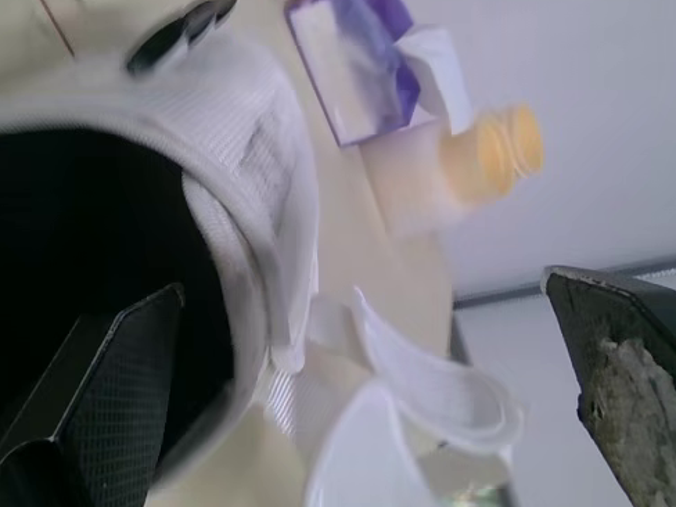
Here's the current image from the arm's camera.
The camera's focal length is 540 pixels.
If I'm looking through this camera, how far away is the spot at 243,370?
1. 109 millimeters
2. 197 millimeters
3. 641 millimeters
4. 355 millimeters
1
What's the extra depth of the spot at 450,168 beyond the spot at 33,403?
1. 231 millimeters
2. 634 millimeters
3. 383 millimeters
3
how far away is the spot at 265,284 from the camera in this shot
1. 310 millimeters
2. 533 millimeters
3. 180 millimeters
4. 105 millimeters
4
Distance of the spot at 75,484 from the lens?
1. 127 millimeters
2. 184 millimeters
3. 60 millimeters
4. 88 millimeters
3
What depth would a depth sensor at the camera report for the spot at 263,317?
1. 180 millimeters
2. 297 millimeters
3. 109 millimeters
3
Would the spot at 412,143 be more than 800 millimeters from the camera in this shot?
1. Yes
2. No
2
Could you work out the distance between the spot at 75,484 and the spot at 450,168?
1. 413 millimeters
2. 724 millimeters
1
I'd like to know the distance between the spot at 33,403 and the spot at 243,370.
1. 51 millimeters
2. 91 millimeters
1
